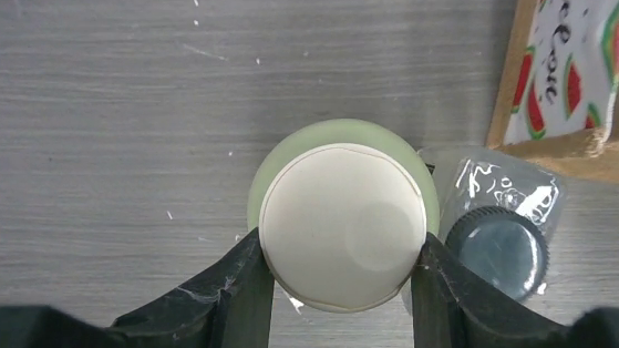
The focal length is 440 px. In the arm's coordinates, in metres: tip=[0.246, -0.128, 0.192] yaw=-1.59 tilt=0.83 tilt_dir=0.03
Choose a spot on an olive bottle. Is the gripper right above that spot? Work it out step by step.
Olive bottle: at (341, 224)
Going straight down, the gripper lands at: (340, 240)
Offset right in the image ≈ 0.002 m
Offset up in the image ≈ 0.009 m
Image right, in the arm's axes = (cos(yaw), sin(yaw)) = (cos(-1.59), sin(-1.59)) = (-0.019, -1.000)
Image up, in the arm's axes = (-sin(yaw), cos(yaw)) = (1.000, -0.019)
Move = offset right · image right + offset up · image up = 0.002 · (-0.019, -1.000) + 0.009 · (1.000, -0.019) = (0.009, -0.002) m
New position = tip + move = (0.246, -0.128) + (0.009, -0.002) = (0.255, -0.130) m
Distance to move = √(0.009² + (-0.002)²) = 0.009 m
Lined up (within 0.02 m)? 0.009 < 0.02, so yes
